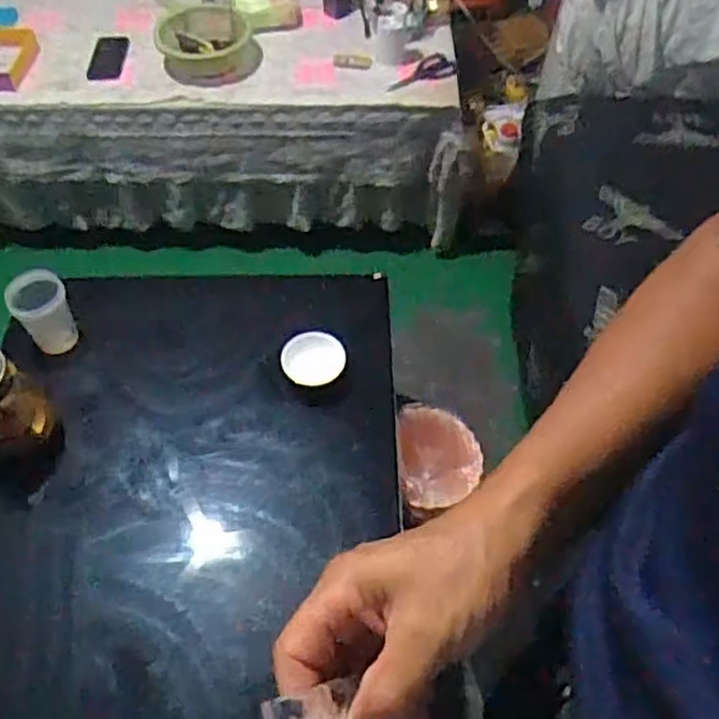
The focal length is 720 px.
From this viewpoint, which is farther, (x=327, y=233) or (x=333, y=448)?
(x=327, y=233)

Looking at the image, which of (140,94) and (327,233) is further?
(327,233)

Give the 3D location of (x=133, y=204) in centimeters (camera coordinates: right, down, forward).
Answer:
(-61.7, -42.3, 192.3)

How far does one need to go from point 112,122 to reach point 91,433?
36.31 inches

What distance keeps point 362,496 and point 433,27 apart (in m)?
1.340

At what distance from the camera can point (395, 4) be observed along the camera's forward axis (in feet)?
5.820

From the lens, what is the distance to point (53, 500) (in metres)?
1.102

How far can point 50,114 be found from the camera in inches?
70.05

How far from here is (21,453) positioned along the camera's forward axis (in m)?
1.132

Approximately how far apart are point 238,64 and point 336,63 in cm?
23.9

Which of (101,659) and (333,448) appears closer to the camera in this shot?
(101,659)

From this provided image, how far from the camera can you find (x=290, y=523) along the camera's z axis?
3.655 ft

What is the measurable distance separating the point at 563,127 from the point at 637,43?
0.739 ft

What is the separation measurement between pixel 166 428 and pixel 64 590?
1.008ft

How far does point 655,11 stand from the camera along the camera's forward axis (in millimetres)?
1587

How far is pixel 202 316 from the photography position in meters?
1.350

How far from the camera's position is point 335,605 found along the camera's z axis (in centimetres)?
33.6

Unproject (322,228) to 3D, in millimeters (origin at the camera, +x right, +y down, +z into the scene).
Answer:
(-103, -358, 1956)

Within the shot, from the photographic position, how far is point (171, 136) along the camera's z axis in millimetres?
1752

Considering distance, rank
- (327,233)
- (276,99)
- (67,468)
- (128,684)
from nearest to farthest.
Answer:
(128,684), (67,468), (276,99), (327,233)

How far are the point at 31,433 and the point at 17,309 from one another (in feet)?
0.704

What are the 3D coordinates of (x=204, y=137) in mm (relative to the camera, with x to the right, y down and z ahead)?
(-384, -546, 1750)

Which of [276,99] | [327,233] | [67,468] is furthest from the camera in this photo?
[327,233]
